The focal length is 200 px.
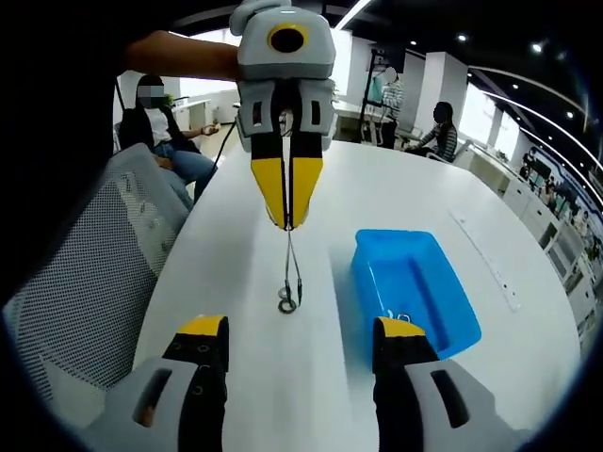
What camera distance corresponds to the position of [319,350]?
0.562 feet

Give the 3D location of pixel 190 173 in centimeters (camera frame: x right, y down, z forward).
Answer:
(-67.2, -33.8, 102.5)

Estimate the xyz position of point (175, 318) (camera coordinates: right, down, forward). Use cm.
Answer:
(-14.3, 10.0, 17.4)

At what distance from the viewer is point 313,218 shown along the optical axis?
0.33 m

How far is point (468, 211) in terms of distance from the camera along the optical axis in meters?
0.42

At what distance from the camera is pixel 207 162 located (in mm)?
1049

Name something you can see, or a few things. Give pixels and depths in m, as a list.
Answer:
- tweezers (290, 265): 0.253 m

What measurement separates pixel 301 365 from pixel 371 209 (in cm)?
30.3

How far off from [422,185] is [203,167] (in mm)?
1109

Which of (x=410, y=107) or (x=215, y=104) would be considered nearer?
(x=410, y=107)

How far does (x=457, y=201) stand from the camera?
45.5 cm

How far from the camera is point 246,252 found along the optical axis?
26.2 cm

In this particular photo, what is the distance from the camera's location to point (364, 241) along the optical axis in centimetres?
23.2

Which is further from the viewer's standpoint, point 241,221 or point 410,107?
point 410,107

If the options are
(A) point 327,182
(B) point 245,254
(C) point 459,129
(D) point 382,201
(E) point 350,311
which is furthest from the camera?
(C) point 459,129

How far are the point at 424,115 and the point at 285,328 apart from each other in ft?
14.61

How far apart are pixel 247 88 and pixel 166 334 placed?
0.840 ft

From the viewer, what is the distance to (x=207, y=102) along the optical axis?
3.08 metres
